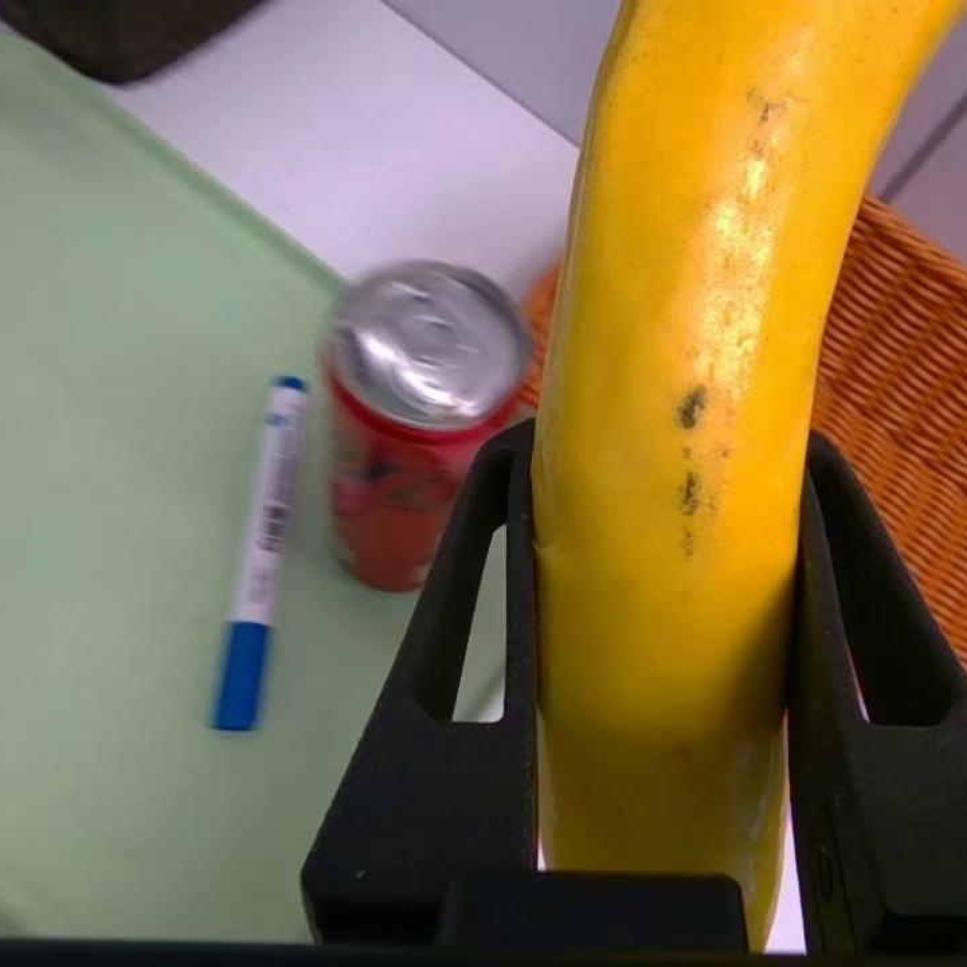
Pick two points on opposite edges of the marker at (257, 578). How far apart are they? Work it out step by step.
Actual span ~ 14.5 cm
Opposite edges: (232, 730), (291, 376)
Span in the image = sqrt((291 - 232)**2 + (730 - 376)**2) = 359 px
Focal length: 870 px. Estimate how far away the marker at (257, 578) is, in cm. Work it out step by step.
Distance from the camera = focal length * actual span / span in the image = 870 * 14.5 / 359 = 35.1 cm
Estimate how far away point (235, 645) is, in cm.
32.0
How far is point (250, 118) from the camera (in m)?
0.439
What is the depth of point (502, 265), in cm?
44.5
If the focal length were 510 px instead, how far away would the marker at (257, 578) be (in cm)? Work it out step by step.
Distance from the camera = focal length * actual span / span in the image = 510 * 14.5 / 359 = 20.6 cm
